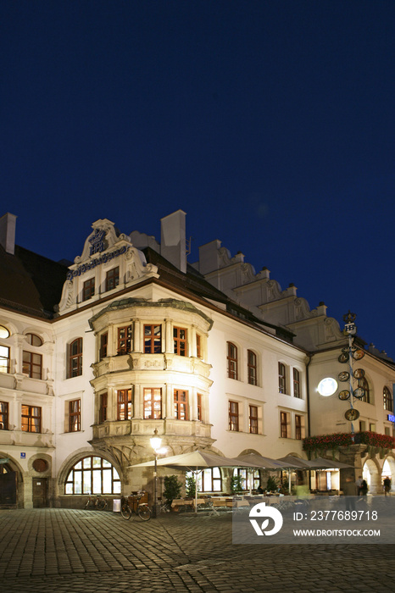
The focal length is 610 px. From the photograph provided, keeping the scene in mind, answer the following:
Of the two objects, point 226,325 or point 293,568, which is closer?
point 293,568

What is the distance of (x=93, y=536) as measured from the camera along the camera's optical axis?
16625 millimetres

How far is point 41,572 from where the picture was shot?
11031mm

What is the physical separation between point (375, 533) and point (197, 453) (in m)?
8.47

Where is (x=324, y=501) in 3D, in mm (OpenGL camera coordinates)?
(6112, -9914, -29297)

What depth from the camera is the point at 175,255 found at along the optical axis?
3759 centimetres

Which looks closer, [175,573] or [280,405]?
[175,573]

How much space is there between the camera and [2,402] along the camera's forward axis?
3027cm

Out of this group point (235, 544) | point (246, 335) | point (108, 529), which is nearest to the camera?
point (235, 544)

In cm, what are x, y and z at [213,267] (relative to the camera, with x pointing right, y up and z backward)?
(119, 223, -4625)

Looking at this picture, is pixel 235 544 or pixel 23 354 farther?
pixel 23 354

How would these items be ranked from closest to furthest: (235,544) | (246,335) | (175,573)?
(175,573)
(235,544)
(246,335)

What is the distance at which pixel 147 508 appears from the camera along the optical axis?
21.9 meters

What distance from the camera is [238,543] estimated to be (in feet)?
48.9

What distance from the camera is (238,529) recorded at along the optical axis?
18.3m

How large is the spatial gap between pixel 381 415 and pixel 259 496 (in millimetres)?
21431

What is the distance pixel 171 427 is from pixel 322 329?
58.2ft

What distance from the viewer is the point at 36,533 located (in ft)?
57.5

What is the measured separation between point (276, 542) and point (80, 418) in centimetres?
1833

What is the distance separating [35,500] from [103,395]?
6624 mm

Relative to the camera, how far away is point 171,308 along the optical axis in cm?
2869

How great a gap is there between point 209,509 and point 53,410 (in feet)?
38.8

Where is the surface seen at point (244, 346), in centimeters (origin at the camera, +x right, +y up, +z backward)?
(271, -291, -3503)
